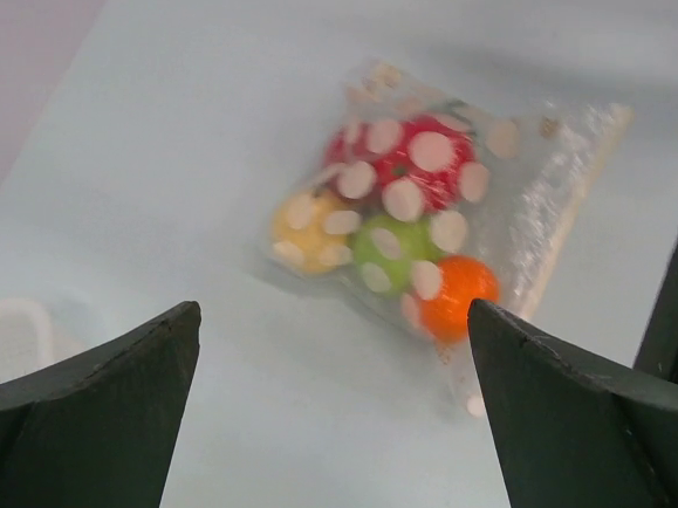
how far away is the spot at (0, 334) from the camera in this shot
0.445 m or so.
how far between the spot at (252, 481) and the spot at (241, 409)
Roughly 0.065 m in a straight line.
distance camera the spot at (464, 378)
The camera is 0.371 m from the spot at (464, 378).
Quick check: how far is the spot at (453, 379) from the spot at (41, 53)?
0.590 m
Measure how far the spot at (0, 334) and the spot at (49, 109) are from each other.
Roughly 0.283 m.
Relative to the camera, is the spot at (41, 53) nearer than the spot at (252, 481)? True or false?
False.
Range to the spot at (49, 109)?
The spot at (49, 109) sits about 0.560 m away.
How far is the spot at (241, 409) from where the picture was taken?
Roughly 0.433 m.
